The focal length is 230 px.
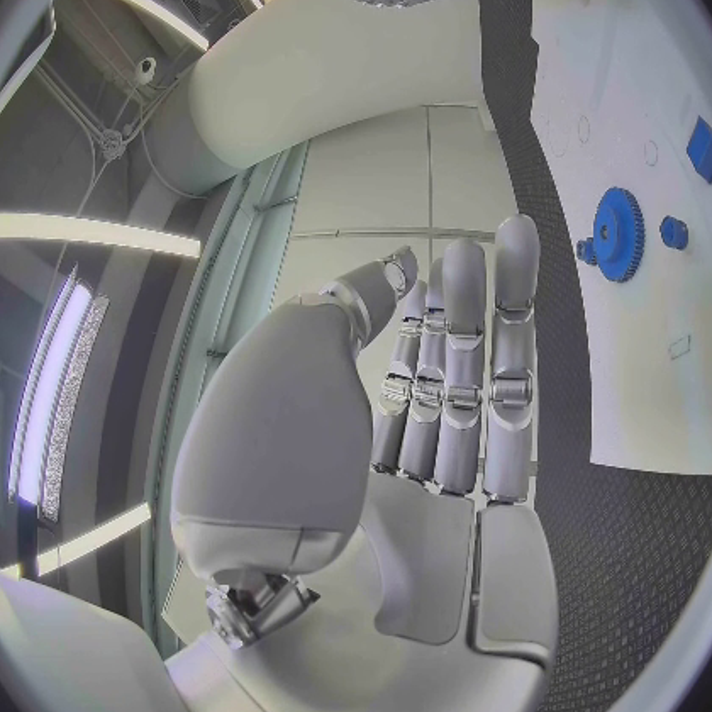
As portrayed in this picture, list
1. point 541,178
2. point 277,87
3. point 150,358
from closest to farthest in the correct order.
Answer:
point 541,178 → point 277,87 → point 150,358

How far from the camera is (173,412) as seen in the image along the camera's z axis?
1560mm

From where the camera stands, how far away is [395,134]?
1.25 meters

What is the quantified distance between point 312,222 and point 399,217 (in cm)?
55.9

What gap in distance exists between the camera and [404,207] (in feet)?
3.83

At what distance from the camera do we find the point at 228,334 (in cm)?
175.2

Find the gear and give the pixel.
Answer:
[619,236]

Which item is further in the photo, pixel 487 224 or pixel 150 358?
pixel 150 358

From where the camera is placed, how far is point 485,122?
37.39 inches

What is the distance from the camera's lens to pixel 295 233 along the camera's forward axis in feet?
4.60

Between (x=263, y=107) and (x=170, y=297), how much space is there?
4.740ft

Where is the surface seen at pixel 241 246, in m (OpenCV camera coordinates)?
(-1.029, -0.778, 1.830)

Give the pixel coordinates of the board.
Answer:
[655,321]

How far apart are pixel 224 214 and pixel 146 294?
2.889ft

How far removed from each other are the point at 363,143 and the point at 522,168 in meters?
1.40

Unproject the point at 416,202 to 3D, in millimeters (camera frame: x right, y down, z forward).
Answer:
(338, -679, 1148)

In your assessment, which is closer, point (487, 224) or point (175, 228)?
point (487, 224)

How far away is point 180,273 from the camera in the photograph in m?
1.57

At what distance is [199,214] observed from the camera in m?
1.53
